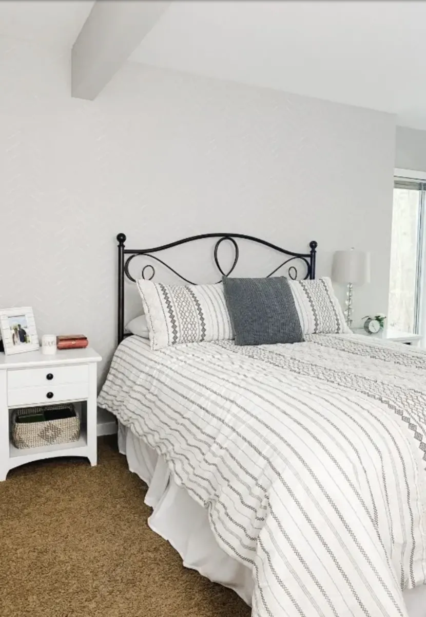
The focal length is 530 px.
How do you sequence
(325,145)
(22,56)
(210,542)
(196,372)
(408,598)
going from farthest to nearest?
(325,145)
(22,56)
(196,372)
(210,542)
(408,598)

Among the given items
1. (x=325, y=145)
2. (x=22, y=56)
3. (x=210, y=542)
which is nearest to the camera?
(x=210, y=542)

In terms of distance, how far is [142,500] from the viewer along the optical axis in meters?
2.49

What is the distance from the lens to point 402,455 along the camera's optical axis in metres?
1.54

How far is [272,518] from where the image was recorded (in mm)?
1399

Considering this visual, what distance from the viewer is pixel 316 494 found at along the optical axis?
1.39 metres

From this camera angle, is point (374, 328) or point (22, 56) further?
point (374, 328)

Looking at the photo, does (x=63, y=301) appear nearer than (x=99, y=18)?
No

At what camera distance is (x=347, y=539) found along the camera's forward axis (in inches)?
53.1

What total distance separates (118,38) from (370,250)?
107 inches

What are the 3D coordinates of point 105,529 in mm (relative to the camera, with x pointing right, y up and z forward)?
(-451, -926, 2217)

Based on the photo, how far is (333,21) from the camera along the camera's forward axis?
2.52 m

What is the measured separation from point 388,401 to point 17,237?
2211mm

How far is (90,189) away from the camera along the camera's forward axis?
3.15 meters

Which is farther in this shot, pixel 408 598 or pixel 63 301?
pixel 63 301

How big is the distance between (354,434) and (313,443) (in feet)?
0.44

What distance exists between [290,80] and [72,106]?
4.64 ft

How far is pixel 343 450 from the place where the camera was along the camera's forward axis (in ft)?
4.83

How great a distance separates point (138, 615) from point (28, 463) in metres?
1.43

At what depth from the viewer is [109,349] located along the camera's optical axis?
3299 millimetres

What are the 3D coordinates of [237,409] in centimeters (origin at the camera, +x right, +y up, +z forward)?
(9, -35, 184)

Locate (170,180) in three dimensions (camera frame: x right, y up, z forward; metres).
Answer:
(-0.27, 0.81, 3.37)

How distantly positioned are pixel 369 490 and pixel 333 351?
4.56 ft
